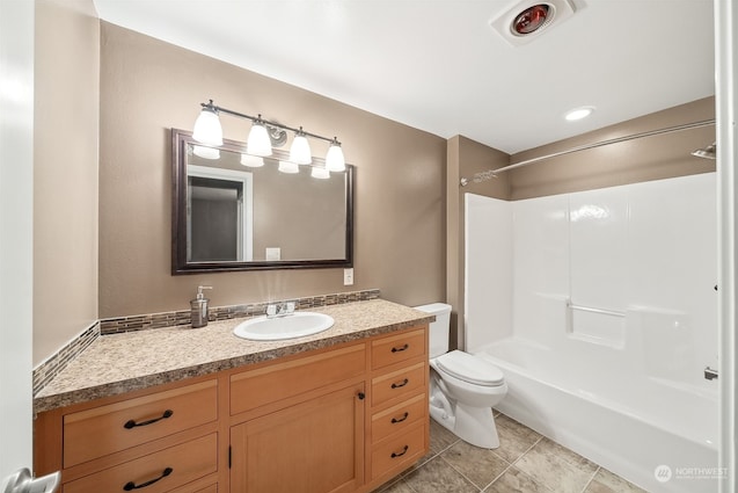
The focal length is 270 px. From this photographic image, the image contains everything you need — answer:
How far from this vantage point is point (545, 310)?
2.50 metres

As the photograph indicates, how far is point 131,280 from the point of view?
1.23 metres

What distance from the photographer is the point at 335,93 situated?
176 cm

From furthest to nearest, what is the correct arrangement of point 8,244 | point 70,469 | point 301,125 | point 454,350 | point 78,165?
point 454,350 → point 301,125 → point 78,165 → point 70,469 → point 8,244

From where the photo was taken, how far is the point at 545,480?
1.50 m

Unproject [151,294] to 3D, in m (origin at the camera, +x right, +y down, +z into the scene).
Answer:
(-1.03, 0.22, 1.27)

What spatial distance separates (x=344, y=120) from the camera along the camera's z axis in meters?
1.86

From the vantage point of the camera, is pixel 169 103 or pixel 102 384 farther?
pixel 169 103

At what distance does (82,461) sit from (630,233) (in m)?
3.19

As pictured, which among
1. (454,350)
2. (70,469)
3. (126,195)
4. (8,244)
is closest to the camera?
(8,244)

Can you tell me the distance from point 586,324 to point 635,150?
1435mm

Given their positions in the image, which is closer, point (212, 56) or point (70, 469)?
point (70, 469)

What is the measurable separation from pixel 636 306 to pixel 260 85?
119 inches

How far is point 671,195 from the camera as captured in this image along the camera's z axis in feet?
6.18

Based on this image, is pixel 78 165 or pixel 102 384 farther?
pixel 78 165

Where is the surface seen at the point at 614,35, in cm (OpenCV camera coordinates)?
(117, -101, 128)

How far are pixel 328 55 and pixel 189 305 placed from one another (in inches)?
58.5

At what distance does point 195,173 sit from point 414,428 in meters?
1.80

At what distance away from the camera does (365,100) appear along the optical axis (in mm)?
1846

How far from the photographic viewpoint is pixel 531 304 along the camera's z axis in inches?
103

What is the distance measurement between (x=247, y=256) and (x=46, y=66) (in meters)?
0.96

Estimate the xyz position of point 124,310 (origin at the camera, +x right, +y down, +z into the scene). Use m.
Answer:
(-1.11, 0.29, 1.22)

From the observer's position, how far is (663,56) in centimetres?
141
